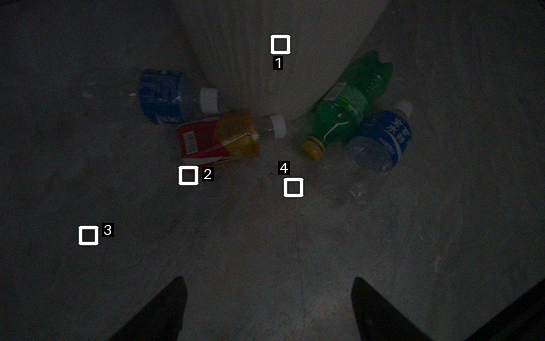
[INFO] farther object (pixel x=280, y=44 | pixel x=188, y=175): Pixel x=188, y=175
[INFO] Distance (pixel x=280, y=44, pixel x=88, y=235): 30.6 cm
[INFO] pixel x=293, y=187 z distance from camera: 27.2 cm
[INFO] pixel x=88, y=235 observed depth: 24.2 cm
